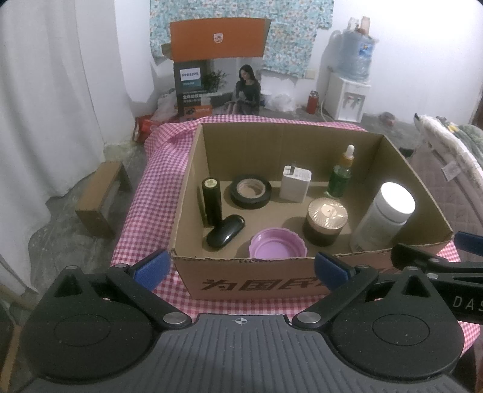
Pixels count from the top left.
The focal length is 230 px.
- If the wrist camera were rolled a full turn about its viewing axis before the shot, which side of the black tape roll would the green dropper bottle at (340, 178) appear on, left or right?
- right
- Taking x as the pixel column, increasing rightward, which object would argmin over x return: the white charger or the black cylinder at (212, 201)?
- the black cylinder
